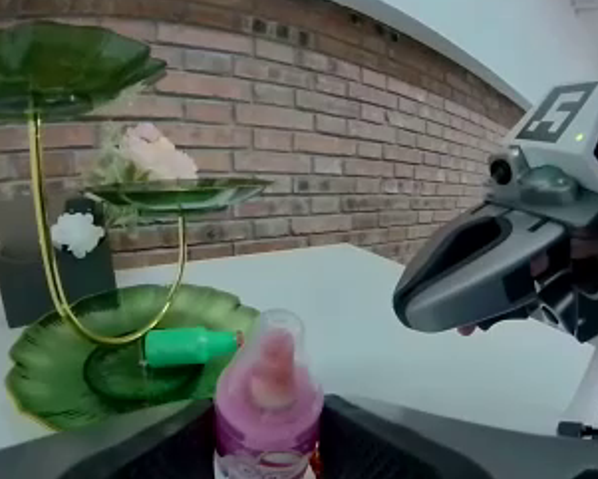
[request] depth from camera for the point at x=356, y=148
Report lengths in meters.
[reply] 0.926 m, roughly.
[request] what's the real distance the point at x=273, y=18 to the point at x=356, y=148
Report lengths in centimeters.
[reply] That's roughly 44.3 cm.
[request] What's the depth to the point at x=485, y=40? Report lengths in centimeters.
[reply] Around 102.3 cm.
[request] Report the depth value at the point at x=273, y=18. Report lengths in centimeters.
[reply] Close to 68.0 cm.
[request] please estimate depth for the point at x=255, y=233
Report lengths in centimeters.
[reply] I'd estimate 79.2 cm.
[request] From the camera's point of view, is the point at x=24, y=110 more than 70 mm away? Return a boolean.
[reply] true
